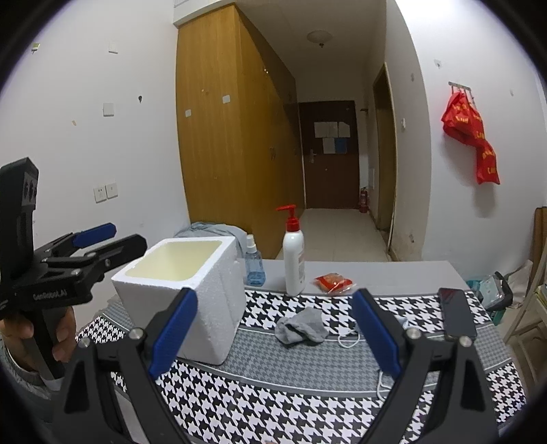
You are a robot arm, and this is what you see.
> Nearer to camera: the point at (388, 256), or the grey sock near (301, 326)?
grey sock near (301, 326)
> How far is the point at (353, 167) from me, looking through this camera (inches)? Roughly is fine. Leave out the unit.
137
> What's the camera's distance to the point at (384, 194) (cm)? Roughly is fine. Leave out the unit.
249
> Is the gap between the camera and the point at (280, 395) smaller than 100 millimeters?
no
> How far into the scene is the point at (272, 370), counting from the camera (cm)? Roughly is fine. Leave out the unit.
28
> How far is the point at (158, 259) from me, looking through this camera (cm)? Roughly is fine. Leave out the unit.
37
